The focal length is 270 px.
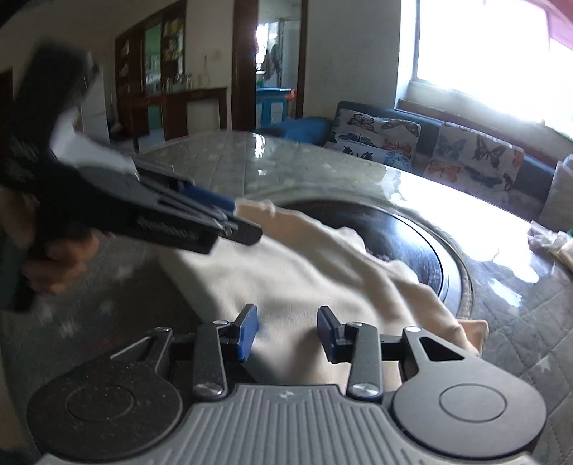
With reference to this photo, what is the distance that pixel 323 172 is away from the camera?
0.47 m

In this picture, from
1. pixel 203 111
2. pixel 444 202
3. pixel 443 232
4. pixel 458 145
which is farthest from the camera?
pixel 203 111

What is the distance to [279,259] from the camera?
0.756 ft

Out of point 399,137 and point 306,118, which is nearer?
point 399,137

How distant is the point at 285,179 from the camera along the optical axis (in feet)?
1.43

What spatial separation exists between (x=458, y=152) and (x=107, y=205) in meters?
1.81

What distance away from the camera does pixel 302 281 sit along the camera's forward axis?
0.682 ft

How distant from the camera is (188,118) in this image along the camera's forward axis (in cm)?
282.8

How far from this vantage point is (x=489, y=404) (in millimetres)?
40

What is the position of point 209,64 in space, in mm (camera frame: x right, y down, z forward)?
(-858, -2053, 2362)

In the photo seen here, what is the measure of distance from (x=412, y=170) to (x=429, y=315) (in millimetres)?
1595

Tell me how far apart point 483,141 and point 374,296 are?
170.4 cm

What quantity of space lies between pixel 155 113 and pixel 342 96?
11.383 feet

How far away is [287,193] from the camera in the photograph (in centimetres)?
38.6

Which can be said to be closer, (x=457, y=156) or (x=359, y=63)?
(x=457, y=156)

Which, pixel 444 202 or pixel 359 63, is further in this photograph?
pixel 359 63

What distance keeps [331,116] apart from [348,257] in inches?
81.74

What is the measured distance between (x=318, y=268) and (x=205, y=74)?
3.14m

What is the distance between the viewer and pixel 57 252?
4.21 inches

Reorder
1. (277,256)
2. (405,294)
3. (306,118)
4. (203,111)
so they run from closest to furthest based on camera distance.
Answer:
(405,294)
(277,256)
(306,118)
(203,111)

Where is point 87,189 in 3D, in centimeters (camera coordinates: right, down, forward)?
(-8.4, -2.5, 8.8)

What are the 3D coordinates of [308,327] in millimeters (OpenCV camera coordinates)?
(14, 51, 165)

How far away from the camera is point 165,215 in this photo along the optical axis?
4.73 inches
